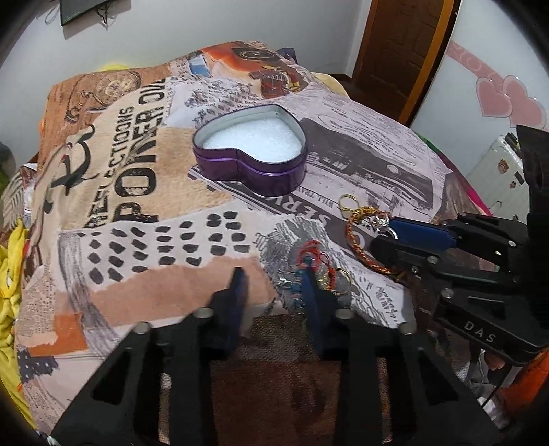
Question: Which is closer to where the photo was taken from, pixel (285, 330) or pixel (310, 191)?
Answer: pixel (285, 330)

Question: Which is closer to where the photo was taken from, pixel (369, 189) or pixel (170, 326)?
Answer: pixel (170, 326)

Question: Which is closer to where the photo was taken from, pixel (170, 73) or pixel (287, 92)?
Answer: pixel (287, 92)

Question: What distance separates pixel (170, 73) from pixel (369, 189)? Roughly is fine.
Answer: around 611 mm

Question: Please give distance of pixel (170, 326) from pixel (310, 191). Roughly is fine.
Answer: around 141 mm

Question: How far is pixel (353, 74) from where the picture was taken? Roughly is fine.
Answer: around 1625 mm

